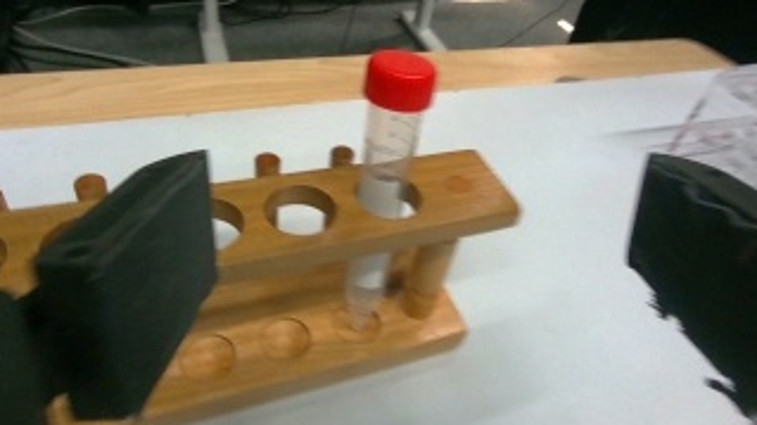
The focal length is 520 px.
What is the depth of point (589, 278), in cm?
27.3
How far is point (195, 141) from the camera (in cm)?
31.0
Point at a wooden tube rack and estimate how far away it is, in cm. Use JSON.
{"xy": [276, 345], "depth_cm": 20.2}
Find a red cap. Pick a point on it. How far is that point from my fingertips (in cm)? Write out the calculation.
Where the fingertips would meet: pixel (418, 196), depth ≈ 11.4 cm
Red cap: pixel (402, 77), depth ≈ 14.2 cm
Forward = object depth - fingertip depth = 14.2 - 11.4 = 2.8 cm
Right of the fingertips ≈ -0.2 cm
Down from the fingertips ≈ -3.1 cm
Distance = √(forward² + right² + down²) = √(2.8² + (-0.2)² + (-3.1)²) = 4.2 cm
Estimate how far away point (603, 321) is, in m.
0.25
